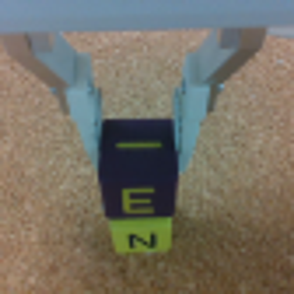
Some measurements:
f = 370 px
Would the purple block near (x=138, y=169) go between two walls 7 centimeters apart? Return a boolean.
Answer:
true
